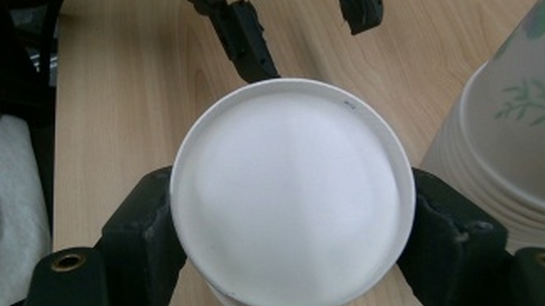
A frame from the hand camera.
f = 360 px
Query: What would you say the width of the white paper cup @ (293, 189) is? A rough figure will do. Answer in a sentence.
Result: My estimate is 2 inches.
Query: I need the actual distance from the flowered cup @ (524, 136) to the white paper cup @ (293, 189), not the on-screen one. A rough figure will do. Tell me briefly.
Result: Roughly 3 inches.
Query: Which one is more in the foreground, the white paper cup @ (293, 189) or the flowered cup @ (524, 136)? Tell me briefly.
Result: The white paper cup.
